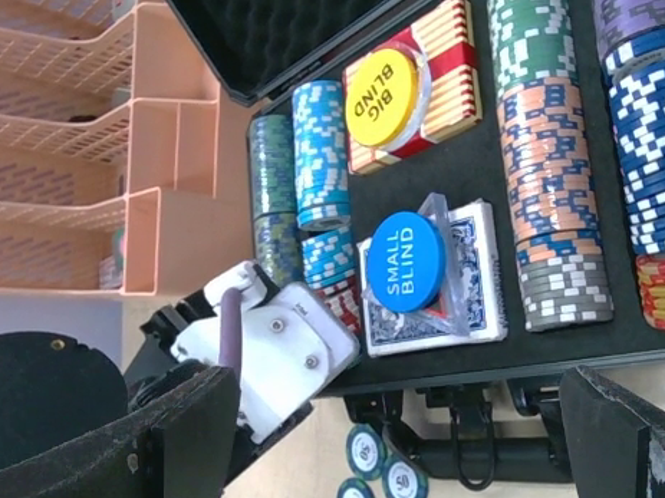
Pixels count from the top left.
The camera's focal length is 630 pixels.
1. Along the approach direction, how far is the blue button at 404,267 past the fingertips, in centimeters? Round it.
around 13cm
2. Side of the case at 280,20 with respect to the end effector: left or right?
left
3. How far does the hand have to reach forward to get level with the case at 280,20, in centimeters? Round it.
around 33cm
